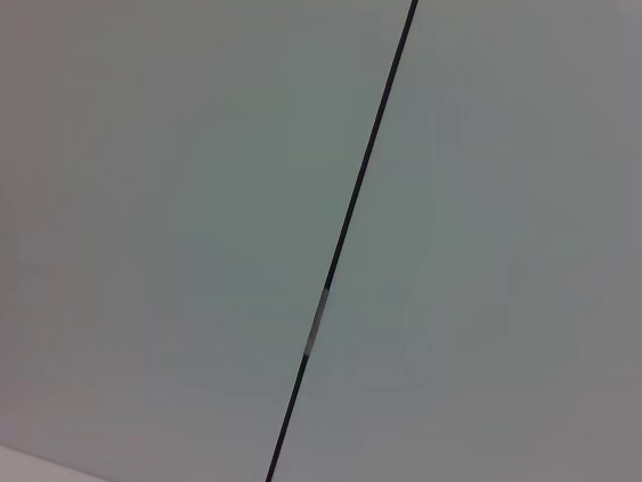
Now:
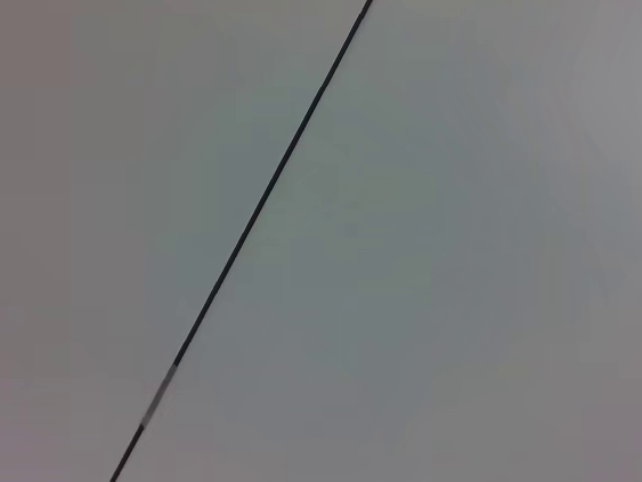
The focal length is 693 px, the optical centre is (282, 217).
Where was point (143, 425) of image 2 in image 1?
[306, 354]
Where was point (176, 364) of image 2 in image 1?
[327, 288]
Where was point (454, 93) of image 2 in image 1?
out of view
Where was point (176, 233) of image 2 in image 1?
[300, 158]
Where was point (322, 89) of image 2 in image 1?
out of view
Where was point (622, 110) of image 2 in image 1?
out of view
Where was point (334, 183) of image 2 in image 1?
[456, 69]
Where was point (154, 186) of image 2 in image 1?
[269, 115]
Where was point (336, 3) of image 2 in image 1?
out of view
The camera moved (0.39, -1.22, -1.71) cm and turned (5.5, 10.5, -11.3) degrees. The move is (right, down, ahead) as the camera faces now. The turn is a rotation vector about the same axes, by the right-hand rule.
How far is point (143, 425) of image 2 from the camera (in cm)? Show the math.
Same point in image 1: (306, 354)
Lens distortion: small
Corrected for the turn = (306, 354) rotated by (-5.5, -10.5, 11.3) degrees = (143, 416)
Shift in y = 416 − 425 = -9 px, too small to triangulate
Estimated depth ≈ 47.5 cm
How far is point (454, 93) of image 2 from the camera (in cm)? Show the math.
Same point in image 1: out of view, so can't triangulate
Estimated depth ≈ 53.7 cm
